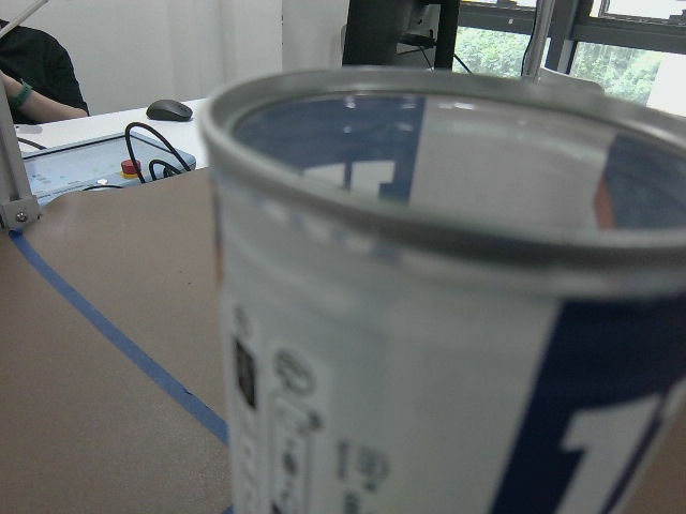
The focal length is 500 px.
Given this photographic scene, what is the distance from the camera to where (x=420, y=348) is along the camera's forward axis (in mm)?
86

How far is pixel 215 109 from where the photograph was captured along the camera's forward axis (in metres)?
0.136

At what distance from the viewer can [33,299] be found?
1.236 ft

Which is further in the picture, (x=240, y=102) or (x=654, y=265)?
(x=240, y=102)

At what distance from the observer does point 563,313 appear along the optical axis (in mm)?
86

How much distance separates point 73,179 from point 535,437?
2.683 feet

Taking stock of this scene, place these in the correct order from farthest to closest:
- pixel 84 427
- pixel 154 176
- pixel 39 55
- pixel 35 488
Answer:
1. pixel 39 55
2. pixel 154 176
3. pixel 84 427
4. pixel 35 488

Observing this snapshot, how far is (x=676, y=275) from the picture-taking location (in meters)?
0.092

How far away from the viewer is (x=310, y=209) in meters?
0.087

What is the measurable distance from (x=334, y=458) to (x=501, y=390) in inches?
2.48

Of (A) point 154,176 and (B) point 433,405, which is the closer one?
(B) point 433,405

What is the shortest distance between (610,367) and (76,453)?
269 millimetres

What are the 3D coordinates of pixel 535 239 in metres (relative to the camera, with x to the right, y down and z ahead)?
(0.033, -0.003, 0.085)

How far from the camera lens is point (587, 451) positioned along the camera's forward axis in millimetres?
105

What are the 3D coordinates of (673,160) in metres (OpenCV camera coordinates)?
(0.100, -0.030, 0.150)

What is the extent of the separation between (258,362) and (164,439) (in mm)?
198

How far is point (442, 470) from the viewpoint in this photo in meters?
0.095

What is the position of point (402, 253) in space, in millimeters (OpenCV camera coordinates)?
(10, -1, 85)

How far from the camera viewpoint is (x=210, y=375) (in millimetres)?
319

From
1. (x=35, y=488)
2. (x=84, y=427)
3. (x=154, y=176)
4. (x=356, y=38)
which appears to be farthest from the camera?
(x=356, y=38)

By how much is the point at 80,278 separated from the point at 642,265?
0.412 metres

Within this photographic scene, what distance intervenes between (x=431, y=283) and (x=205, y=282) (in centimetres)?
35.0

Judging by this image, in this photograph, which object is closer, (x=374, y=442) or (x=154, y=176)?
(x=374, y=442)
